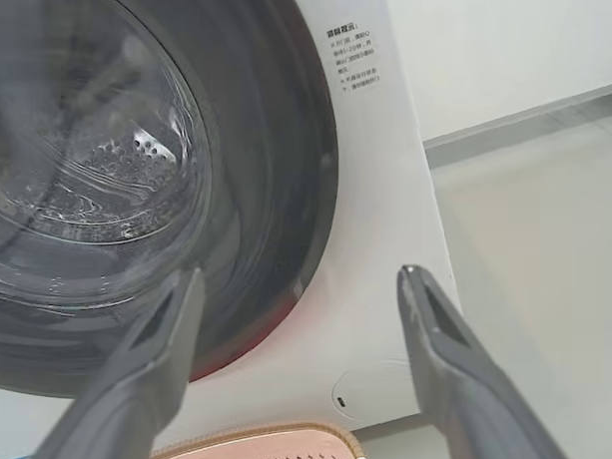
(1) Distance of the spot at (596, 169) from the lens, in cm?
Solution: 91.1
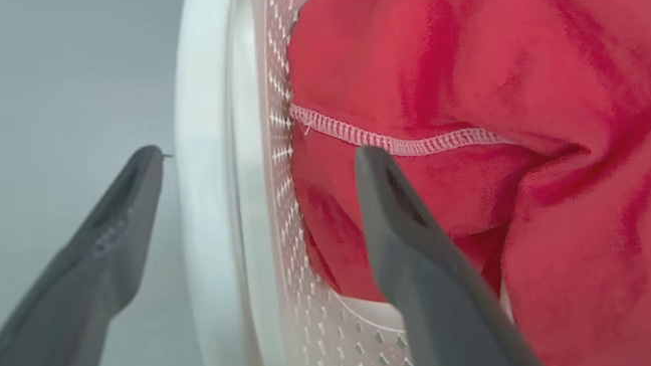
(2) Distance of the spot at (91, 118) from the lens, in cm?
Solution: 22.9
